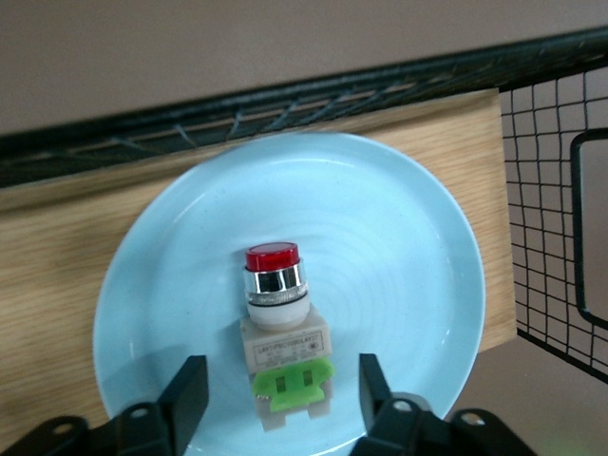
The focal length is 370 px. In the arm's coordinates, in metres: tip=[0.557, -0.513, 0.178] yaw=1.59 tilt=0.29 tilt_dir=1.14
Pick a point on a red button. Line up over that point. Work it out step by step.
Red button: at (281, 328)
Where the gripper would land: (280, 361)
Offset right in the picture: about 0.002 m
Offset up in the picture: about 0.014 m
Picture right, in the arm's axes = (cos(yaw), sin(yaw)) = (cos(1.59), sin(1.59)) = (-0.019, 1.000)
Picture up, in the arm's axes = (-sin(yaw), cos(yaw)) = (-1.000, -0.019)
Move = offset right * picture right + offset up * picture up = 0.002 * (-0.019, 1.000) + 0.014 * (-1.000, -0.019) = (-0.014, 0.002) m
Goal = tip + move = (0.557, -0.513) + (-0.014, 0.002) = (0.543, -0.511) m
Length of the move = sqrt((-0.014)^2 + 0.002^2) = 0.014 m
Already lined up (within 0.02 m)? 0.014 < 0.02, so yes
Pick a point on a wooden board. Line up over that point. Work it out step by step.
Wooden board: at (57, 256)
Where the gripper would land: (280, 361)
Offset right in the picture: about -0.105 m
Offset up in the picture: about 0.045 m
Picture right, in the arm's axes = (cos(yaw), sin(yaw)) = (cos(1.59), sin(1.59)) = (-0.019, 1.000)
Picture up, in the arm's axes = (-sin(yaw), cos(yaw)) = (-1.000, -0.019)
Move = offset right * picture right + offset up * picture up = -0.105 * (-0.019, 1.000) + 0.045 * (-1.000, -0.019) = (-0.043, -0.106) m
Goal = tip + move = (0.557, -0.513) + (-0.043, -0.106) = (0.514, -0.619) m
Length of the move = sqrt((-0.043)^2 + (-0.106)^2) = 0.114 m
Already lined up (within 0.02 m)? 0.114 >= 0.02, so no
